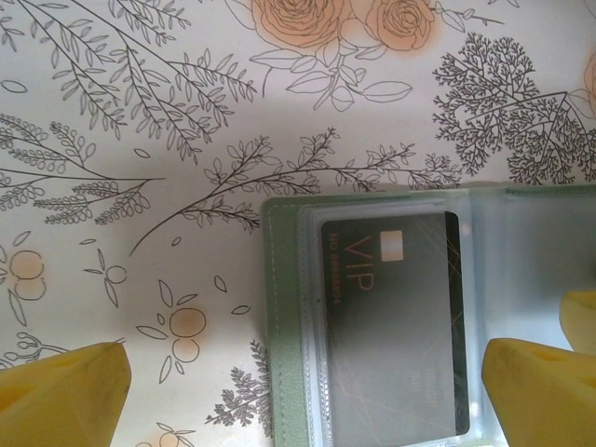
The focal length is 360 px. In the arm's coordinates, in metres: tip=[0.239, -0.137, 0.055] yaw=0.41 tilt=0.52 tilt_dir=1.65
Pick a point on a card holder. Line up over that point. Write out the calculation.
Card holder: pixel (284, 326)
Where the gripper would land: (288, 323)
Offset right in the image ~ -0.002 m
Offset up in the image ~ -0.001 m
Image right, in the arm's axes = (cos(yaw), sin(yaw)) = (cos(0.41), sin(0.41)) = (0.917, 0.399)
Image up, in the arm's axes = (-sin(yaw), cos(yaw)) = (-0.399, 0.917)
Move = offset right * image right + offset up * image up = -0.002 * (0.917, 0.399) + (-0.001) * (-0.399, 0.917) = (-0.001, -0.002) m
New position = tip + move = (0.239, -0.137) + (-0.001, -0.002) = (0.238, -0.139) m
Distance to move = sqrt((-0.001)**2 + (-0.002)**2) = 0.002 m
Already lined up (within 0.02 m)? 0.002 < 0.02, so yes
